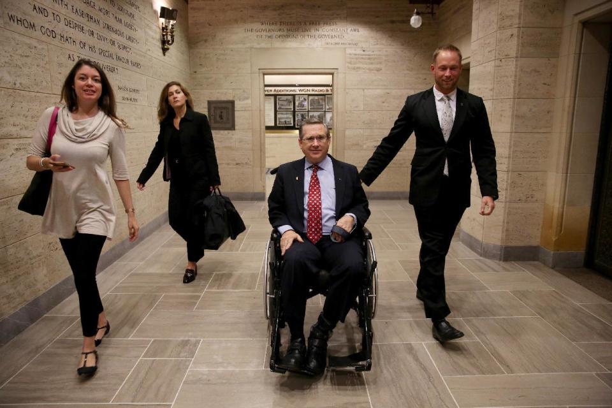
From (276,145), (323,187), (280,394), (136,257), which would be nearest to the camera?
(280,394)

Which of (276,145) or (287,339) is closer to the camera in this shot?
(287,339)

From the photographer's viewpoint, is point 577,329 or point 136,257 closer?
point 577,329

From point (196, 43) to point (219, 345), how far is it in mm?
5763

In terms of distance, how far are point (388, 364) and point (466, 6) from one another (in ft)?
17.6

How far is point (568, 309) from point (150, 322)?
2947 millimetres

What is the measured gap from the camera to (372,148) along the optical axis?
288 inches

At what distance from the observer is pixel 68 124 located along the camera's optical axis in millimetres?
2107

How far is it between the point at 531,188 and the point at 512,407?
2.56 meters

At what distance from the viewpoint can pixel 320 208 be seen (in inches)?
95.3

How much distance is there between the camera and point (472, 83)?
4281mm

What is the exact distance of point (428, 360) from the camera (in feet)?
7.70

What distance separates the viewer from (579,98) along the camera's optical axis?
142 inches

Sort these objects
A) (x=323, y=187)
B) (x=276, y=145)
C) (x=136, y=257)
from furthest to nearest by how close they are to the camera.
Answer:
(x=276, y=145), (x=136, y=257), (x=323, y=187)

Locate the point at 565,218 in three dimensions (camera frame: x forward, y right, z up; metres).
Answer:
(3.81, 2.37, -0.13)

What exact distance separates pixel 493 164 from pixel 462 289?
49.8 inches

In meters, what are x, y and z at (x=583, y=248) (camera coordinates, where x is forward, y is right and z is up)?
(3.84, 2.56, -0.41)

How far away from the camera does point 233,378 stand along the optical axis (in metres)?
2.19

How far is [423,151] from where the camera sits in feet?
8.36

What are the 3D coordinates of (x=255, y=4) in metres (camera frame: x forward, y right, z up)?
(6.82, -0.83, 3.27)

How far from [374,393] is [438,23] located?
655cm

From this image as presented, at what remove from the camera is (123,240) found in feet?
14.1
